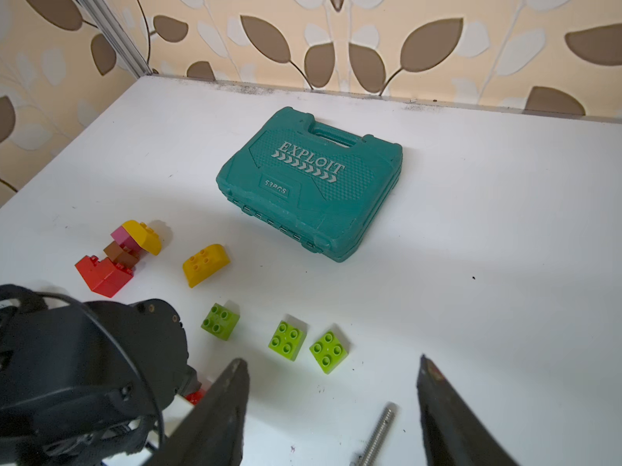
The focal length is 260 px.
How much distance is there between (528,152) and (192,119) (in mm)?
665

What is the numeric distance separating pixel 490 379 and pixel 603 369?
0.116 metres

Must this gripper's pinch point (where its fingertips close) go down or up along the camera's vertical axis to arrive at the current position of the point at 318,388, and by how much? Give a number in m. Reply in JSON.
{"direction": "down", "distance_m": 0.115}

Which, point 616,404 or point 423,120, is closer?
point 616,404

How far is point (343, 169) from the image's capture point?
0.382 meters

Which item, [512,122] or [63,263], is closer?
[512,122]

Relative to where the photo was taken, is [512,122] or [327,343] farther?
[512,122]

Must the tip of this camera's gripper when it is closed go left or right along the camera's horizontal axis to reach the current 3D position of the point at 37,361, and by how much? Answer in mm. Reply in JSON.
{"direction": "left", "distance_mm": 141}

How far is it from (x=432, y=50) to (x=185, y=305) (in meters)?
0.570

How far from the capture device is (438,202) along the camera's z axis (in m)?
0.383

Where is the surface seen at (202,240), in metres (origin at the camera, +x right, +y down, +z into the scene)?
(-0.171, 0.011, 0.437)

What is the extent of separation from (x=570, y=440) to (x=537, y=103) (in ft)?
1.579

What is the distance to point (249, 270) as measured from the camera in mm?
392

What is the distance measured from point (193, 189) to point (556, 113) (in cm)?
67.1

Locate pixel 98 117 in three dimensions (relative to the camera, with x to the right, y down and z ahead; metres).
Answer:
(-0.558, -0.287, 0.735)

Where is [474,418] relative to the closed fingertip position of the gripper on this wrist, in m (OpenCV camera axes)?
(0.035, -0.002, -0.028)

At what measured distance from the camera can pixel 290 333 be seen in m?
0.317

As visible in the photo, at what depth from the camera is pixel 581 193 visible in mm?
345

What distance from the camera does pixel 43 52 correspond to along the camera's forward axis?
0.618 metres

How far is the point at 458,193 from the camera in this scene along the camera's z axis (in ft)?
1.261

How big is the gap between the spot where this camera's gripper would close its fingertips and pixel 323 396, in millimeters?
234

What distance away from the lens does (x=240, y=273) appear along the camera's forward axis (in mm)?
393

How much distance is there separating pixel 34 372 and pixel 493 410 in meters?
0.357

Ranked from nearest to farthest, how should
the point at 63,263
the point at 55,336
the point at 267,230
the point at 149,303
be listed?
1. the point at 55,336
2. the point at 149,303
3. the point at 267,230
4. the point at 63,263

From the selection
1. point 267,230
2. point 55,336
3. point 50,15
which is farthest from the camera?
point 50,15

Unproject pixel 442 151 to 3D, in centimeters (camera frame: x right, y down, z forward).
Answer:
(22.8, -13.2, 43.0)

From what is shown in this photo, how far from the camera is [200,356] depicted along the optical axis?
347mm
